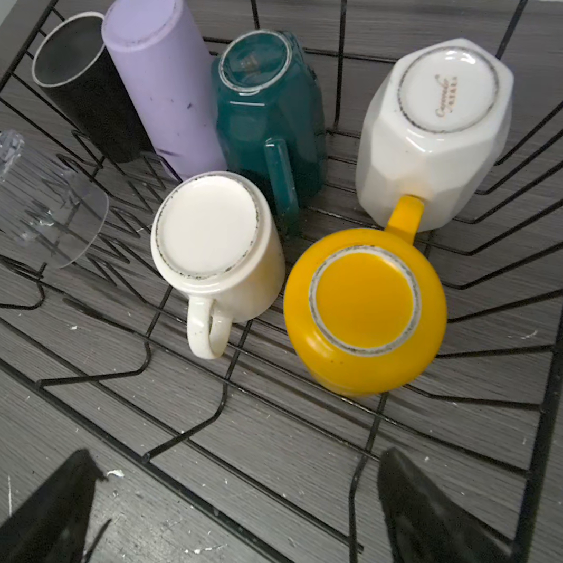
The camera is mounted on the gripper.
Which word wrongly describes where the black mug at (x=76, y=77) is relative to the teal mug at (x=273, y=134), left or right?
right
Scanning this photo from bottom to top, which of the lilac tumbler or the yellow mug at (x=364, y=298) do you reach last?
the lilac tumbler
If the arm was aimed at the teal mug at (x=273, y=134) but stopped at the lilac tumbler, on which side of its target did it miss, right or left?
left
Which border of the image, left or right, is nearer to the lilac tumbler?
left
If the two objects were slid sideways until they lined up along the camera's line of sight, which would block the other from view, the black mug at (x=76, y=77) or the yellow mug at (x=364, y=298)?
the yellow mug
